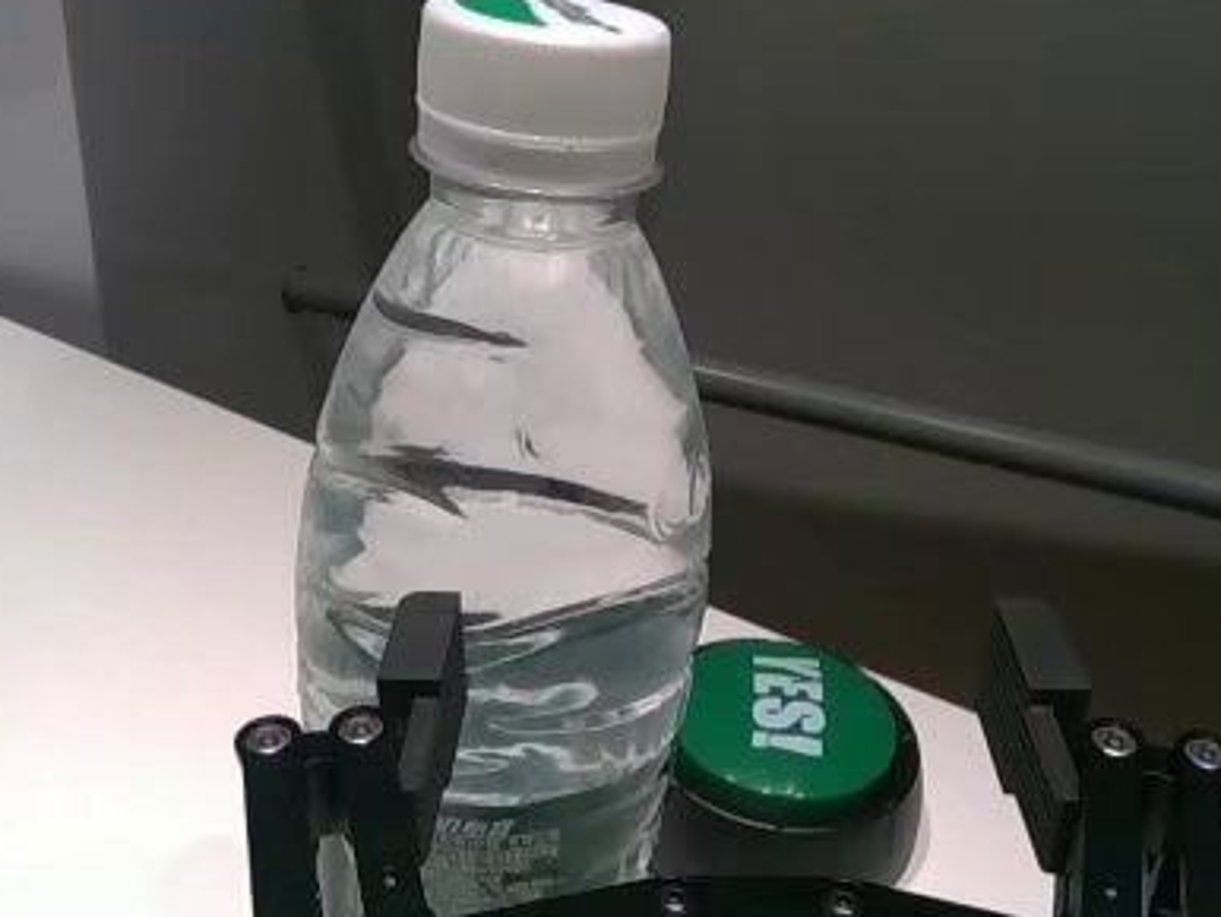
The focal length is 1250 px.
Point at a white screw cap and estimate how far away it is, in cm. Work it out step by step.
Pixel: (542, 83)
Edges: (419, 81), (662, 103)
Size in pixels = √((662 - 419)² + (103 - 81)²) = 244 px
Physical size ≈ 2.9 cm
Distance from the camera = focal length · physical size / size in pixels = 1250 · 2.9 / 244 = 14.9 cm
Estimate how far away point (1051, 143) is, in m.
0.755
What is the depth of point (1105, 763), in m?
0.141
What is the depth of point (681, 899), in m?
0.112
